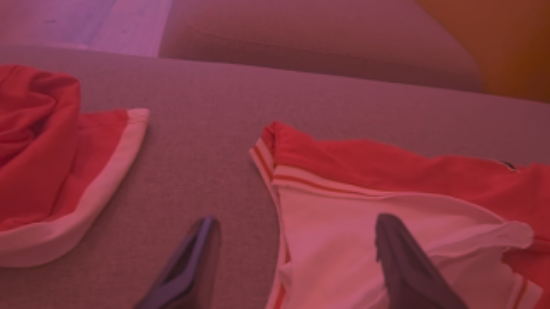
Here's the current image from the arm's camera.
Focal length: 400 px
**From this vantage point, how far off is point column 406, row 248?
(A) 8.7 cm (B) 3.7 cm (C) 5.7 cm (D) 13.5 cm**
A

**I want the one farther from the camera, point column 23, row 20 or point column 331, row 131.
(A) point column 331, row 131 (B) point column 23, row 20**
B

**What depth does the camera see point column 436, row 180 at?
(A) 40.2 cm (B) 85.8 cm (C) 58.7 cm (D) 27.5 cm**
D

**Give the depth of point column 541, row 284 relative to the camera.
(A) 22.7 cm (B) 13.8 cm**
A

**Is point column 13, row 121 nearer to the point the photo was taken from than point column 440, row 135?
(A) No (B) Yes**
B

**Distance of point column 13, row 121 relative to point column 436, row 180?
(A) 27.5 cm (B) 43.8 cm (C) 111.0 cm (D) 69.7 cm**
A

